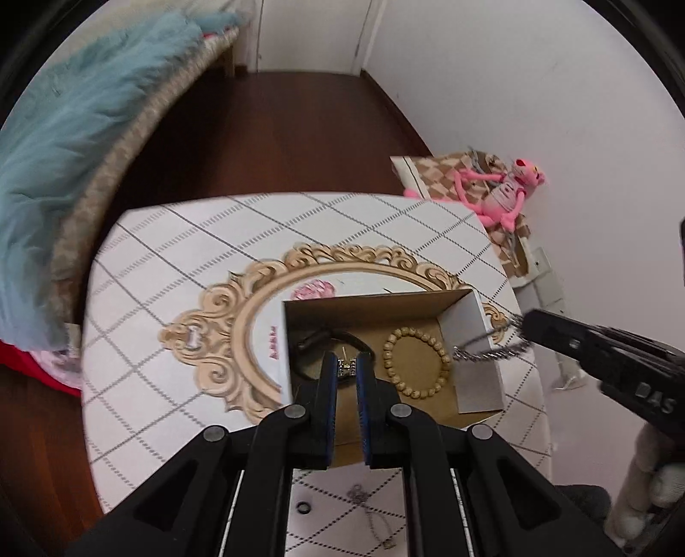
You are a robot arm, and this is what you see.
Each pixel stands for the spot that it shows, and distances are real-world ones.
The straight-line distance between pixel column 177, row 431 and pixel column 554, row 164 is 967 millimeters.
Of pixel column 412, row 449 and pixel column 312, row 100, the more remote from the camera is pixel column 312, row 100.
The distance between the lens and pixel column 438, row 91 is 925 millimeters.
